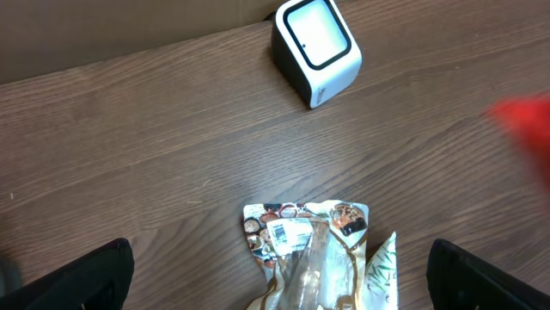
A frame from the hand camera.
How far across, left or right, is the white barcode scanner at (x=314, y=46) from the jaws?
48 mm to the right

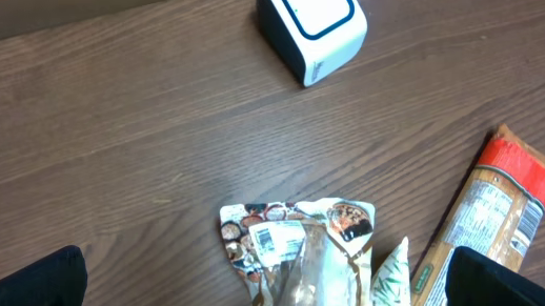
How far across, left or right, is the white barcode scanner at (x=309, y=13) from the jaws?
50 mm to the right

